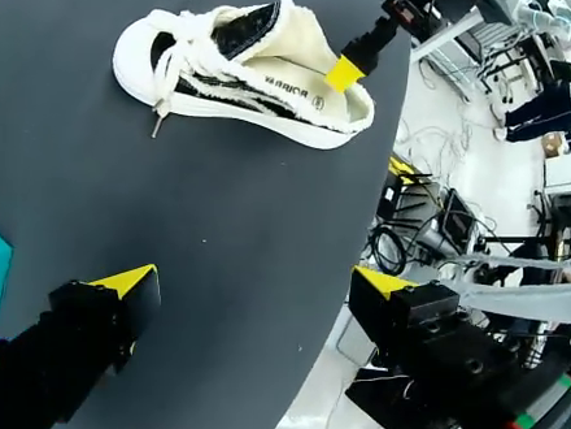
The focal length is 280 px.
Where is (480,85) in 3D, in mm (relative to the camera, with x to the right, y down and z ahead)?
(1763, -1025, 1757)

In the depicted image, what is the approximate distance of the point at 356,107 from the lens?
0.873 ft

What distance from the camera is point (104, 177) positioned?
21.2 cm

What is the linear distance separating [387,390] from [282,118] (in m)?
1.30

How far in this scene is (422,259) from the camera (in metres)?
1.15

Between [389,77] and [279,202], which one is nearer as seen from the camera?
[279,202]

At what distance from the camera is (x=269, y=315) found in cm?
27.0

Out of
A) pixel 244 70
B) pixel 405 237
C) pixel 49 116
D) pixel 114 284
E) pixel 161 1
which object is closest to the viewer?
pixel 114 284

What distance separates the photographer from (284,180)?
0.27 m

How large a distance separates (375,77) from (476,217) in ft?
3.58

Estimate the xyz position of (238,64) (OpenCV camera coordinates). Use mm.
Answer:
(-31, -101, 164)

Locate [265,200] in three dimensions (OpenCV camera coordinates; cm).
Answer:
(-2.0, -1.3, 26.7)

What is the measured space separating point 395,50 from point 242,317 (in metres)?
0.41

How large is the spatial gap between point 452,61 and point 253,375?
1.89m

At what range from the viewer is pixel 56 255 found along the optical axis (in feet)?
0.64

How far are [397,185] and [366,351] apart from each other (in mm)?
714

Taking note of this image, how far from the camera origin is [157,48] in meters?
0.18

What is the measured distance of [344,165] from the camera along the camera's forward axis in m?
0.30

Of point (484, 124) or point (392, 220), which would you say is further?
point (484, 124)

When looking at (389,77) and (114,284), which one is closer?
(114,284)

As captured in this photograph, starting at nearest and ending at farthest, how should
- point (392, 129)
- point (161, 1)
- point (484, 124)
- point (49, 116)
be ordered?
1. point (49, 116)
2. point (161, 1)
3. point (392, 129)
4. point (484, 124)

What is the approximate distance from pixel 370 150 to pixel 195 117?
203 millimetres

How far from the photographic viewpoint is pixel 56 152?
0.19 m
